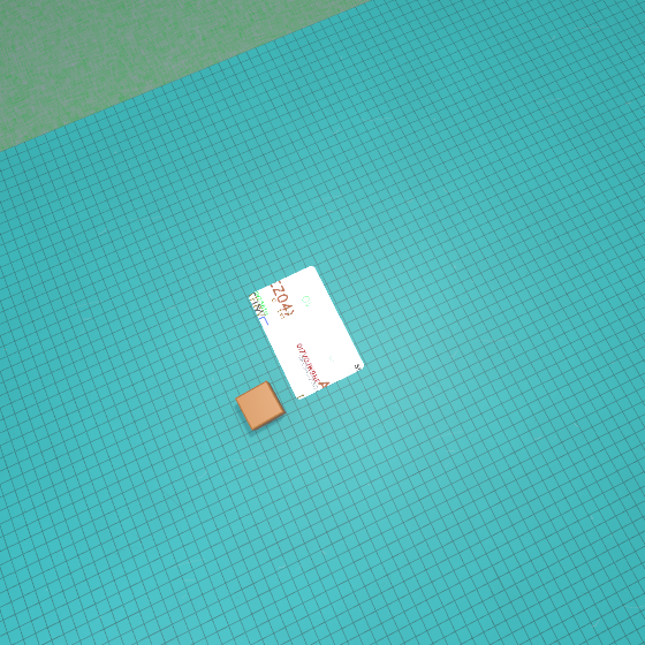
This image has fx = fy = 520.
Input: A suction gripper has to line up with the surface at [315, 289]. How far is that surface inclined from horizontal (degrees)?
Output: Approximately 0°.
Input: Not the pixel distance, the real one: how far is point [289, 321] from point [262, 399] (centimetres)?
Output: Approximately 6.4 centimeters.
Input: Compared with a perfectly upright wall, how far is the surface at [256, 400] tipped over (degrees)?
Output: Approximately 90°.
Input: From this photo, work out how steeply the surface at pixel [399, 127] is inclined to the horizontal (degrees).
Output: Approximately 0°.
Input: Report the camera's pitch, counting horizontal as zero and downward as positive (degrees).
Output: Approximately 78°.
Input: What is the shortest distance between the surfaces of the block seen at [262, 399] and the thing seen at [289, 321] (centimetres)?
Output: Approximately 1.1 centimeters.
